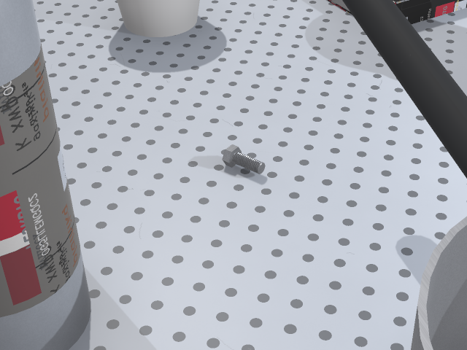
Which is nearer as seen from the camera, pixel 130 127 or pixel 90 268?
pixel 90 268

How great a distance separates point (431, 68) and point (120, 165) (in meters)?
0.217

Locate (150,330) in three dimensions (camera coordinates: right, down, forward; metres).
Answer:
(-0.042, 0.078, 0.375)

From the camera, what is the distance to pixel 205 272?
407mm

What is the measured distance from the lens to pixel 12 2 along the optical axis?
10.49 inches

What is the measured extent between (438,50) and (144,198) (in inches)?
11.32

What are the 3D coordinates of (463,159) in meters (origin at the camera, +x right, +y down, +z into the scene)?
(0.102, -0.007, 0.330)

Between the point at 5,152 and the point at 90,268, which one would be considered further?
the point at 90,268

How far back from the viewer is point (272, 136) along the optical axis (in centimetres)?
51.0

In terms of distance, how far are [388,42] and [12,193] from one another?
200 millimetres

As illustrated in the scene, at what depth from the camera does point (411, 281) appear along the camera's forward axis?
15.70 inches

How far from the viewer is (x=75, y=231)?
0.352 meters

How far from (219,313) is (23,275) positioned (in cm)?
10.6

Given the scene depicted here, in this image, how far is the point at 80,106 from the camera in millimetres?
546

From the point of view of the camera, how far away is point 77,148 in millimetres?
503

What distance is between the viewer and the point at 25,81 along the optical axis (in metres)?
0.284

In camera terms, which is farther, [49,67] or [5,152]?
[49,67]
